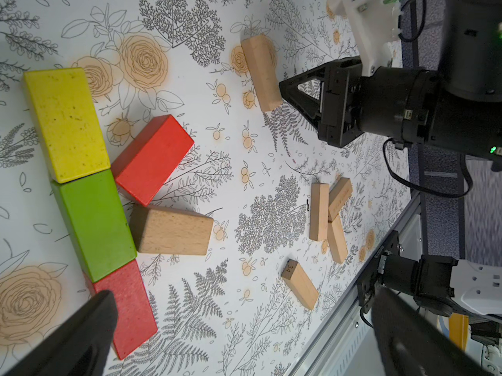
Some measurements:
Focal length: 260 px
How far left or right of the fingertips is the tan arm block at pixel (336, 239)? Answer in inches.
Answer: Right by 5.8 inches.
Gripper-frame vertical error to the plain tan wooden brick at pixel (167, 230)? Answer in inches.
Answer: Down by 1.9 inches.
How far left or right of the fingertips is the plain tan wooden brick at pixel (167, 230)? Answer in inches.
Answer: Left by 2.1 inches.
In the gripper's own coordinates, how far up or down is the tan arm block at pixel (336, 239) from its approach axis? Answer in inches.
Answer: Down by 8.0 inches.
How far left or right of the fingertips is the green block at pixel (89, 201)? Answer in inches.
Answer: Left by 3.6 inches.
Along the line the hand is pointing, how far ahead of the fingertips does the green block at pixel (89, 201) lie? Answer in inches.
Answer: Around 2.7 inches.
